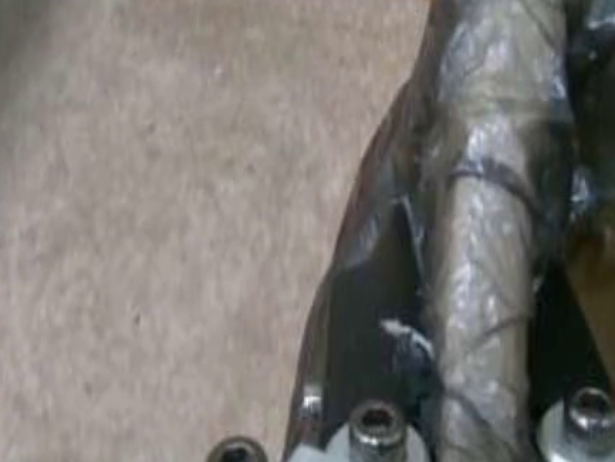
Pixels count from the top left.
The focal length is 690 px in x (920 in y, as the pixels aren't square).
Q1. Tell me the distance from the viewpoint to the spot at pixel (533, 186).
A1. It's about 10.8 centimeters away.

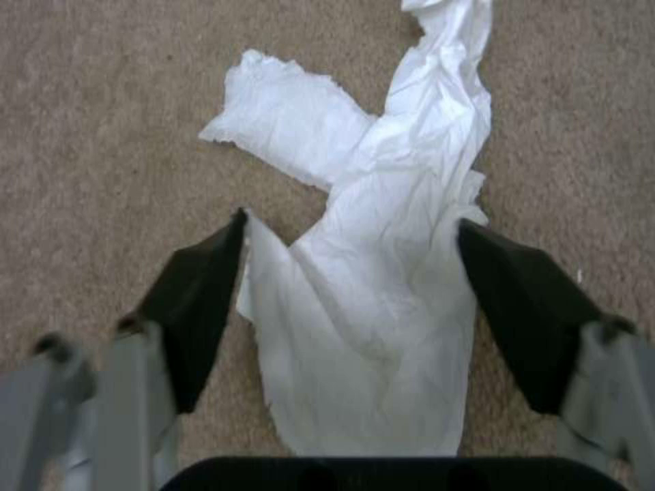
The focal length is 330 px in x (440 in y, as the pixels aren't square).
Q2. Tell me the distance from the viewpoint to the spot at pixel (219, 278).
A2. It's about 10.6 centimeters away.

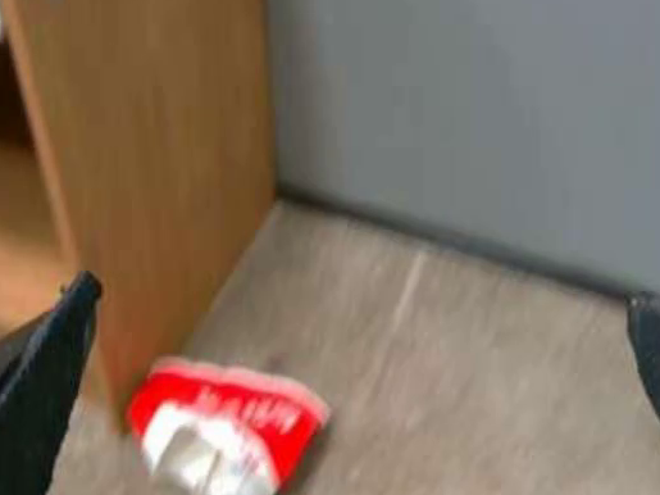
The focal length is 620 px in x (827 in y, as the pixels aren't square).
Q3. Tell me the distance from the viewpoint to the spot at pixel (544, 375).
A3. It's about 57.2 centimeters away.

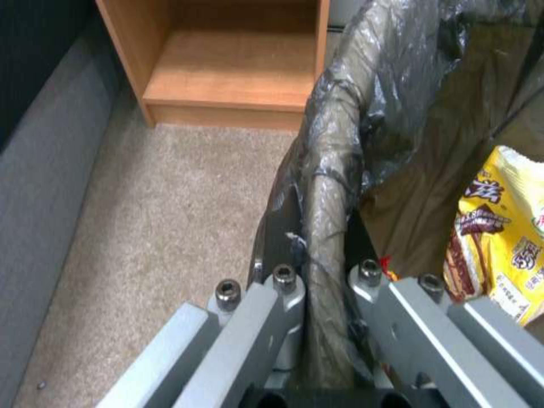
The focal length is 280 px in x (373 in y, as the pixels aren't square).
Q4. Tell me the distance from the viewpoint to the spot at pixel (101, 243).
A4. It's about 54.5 centimeters away.

